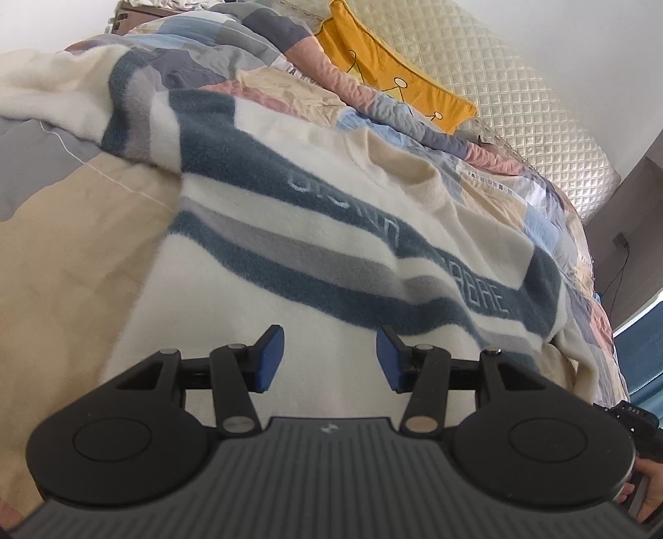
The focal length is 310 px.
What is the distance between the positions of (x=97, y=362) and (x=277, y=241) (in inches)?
6.56

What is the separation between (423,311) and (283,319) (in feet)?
0.398

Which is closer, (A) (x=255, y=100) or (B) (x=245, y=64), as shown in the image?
(A) (x=255, y=100)

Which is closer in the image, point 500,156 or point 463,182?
point 463,182

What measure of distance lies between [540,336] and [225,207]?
444 mm

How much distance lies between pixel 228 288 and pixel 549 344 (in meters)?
0.483

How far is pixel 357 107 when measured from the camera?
70.9cm

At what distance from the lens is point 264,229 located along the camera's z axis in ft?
0.838

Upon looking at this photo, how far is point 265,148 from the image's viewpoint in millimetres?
305

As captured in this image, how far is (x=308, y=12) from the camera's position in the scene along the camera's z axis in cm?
92.9

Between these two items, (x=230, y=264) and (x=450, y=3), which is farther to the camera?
(x=450, y=3)

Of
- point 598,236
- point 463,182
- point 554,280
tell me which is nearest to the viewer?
point 554,280

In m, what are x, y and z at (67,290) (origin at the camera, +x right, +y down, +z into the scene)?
(-0.172, 0.020, 0.147)

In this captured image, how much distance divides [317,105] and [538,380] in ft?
2.216

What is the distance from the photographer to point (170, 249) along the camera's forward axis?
0.190 metres

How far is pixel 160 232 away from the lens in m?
0.220

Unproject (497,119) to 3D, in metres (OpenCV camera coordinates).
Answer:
(0.688, -0.583, 1.076)

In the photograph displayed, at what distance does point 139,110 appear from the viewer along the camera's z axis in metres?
0.243

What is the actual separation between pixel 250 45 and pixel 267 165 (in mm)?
532

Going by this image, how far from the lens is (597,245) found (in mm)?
1398

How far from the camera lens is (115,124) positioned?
24.4 centimetres

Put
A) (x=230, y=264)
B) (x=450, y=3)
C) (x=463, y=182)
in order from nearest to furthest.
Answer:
(x=230, y=264), (x=463, y=182), (x=450, y=3)

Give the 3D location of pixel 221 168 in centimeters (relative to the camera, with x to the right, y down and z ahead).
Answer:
(-10.0, -8.2, 26.4)
